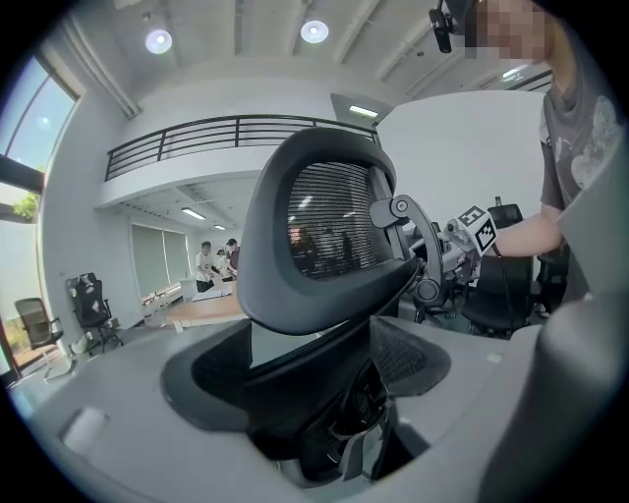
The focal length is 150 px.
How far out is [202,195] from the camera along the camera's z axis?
3.007 metres

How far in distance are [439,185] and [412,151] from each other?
0.886 metres

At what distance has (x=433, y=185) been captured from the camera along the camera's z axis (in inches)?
81.42

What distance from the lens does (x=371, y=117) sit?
4381mm

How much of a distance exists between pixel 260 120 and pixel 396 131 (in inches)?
110.13

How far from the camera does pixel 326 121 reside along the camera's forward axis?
2.638 meters

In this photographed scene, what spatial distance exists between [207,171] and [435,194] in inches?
150.76

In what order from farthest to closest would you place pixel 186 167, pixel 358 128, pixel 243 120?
pixel 358 128 → pixel 243 120 → pixel 186 167

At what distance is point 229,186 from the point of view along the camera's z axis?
292.8 centimetres

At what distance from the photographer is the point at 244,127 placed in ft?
7.159

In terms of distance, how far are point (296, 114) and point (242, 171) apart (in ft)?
6.099

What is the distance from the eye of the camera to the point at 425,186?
222.9 centimetres

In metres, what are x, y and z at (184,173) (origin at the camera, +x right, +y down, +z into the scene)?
(-2.070, -1.196, 1.773)

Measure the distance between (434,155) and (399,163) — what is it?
80.7cm

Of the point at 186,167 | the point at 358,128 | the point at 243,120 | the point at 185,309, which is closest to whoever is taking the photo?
the point at 185,309

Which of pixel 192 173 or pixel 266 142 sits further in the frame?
pixel 266 142

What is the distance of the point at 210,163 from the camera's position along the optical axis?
6.237 ft

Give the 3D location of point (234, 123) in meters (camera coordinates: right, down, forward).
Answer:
(-1.499, -2.368, 2.111)

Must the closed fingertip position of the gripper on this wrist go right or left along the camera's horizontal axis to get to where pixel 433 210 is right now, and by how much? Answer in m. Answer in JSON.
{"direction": "right", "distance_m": 2.138}

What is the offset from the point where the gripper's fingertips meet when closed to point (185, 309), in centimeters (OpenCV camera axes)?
(-88.6, 37.4, 67.2)

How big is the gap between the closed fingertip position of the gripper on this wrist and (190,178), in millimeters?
2867

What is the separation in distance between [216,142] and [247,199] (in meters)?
1.946

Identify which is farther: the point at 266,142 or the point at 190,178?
the point at 266,142

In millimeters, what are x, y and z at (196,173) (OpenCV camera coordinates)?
(-1863, -1184, 1839)

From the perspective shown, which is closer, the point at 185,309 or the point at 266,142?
the point at 185,309

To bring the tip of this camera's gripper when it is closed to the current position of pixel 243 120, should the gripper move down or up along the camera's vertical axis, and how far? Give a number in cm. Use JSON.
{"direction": "up", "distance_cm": 251.5}

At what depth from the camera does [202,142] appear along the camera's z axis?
1.973 meters
